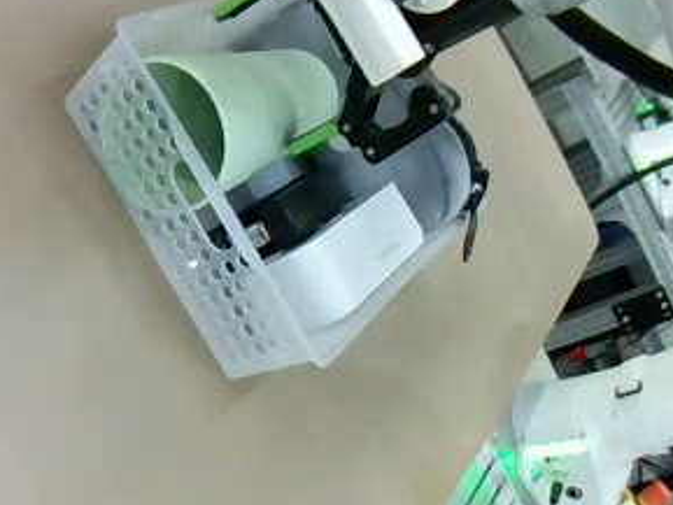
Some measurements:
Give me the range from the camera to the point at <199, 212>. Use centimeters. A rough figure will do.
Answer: Looks like 46 cm.
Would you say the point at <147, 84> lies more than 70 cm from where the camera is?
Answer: No.
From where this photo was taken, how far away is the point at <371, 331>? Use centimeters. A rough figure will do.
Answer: 62 cm.
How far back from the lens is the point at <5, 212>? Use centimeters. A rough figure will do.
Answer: About 41 cm from the camera.
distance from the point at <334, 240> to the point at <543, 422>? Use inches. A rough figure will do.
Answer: Approximately 23 in.
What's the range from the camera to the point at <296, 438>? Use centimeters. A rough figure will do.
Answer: Looks like 52 cm.
